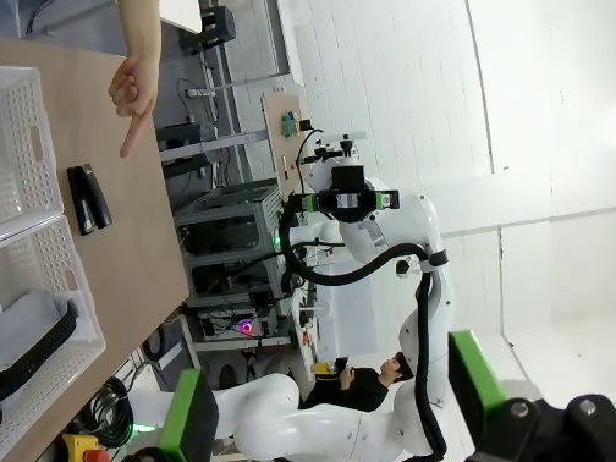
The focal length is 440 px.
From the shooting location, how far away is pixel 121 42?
2396mm

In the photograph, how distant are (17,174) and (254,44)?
4090 millimetres

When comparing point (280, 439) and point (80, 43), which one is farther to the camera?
point (80, 43)

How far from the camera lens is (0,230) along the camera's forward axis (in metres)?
0.468

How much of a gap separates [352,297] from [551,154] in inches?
108.79

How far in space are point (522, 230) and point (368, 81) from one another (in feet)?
7.017

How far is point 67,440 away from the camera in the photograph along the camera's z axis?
0.670 m

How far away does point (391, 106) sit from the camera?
407.7 centimetres

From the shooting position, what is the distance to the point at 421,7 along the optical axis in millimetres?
3778

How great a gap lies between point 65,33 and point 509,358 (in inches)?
176.55

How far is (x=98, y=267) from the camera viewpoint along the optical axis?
0.738m

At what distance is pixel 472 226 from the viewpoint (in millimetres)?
4223

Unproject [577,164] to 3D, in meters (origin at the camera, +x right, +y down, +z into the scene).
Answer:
(2.703, -0.674, 3.861)

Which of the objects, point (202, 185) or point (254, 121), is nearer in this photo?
point (202, 185)

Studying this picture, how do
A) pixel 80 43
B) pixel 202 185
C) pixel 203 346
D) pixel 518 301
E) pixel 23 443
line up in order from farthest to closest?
pixel 518 301
pixel 202 185
pixel 203 346
pixel 80 43
pixel 23 443

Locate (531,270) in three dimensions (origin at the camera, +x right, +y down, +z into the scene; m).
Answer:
(2.326, 0.414, 4.227)

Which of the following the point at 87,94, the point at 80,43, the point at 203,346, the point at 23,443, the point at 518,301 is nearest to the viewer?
the point at 23,443

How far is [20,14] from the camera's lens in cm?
148.8

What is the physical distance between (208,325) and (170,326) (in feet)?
1.321

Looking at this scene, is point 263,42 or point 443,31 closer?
point 443,31

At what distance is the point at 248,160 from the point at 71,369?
4.182 m

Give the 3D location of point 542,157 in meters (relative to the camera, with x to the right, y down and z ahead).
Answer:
(2.303, -0.733, 3.921)

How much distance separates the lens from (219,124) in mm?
4023
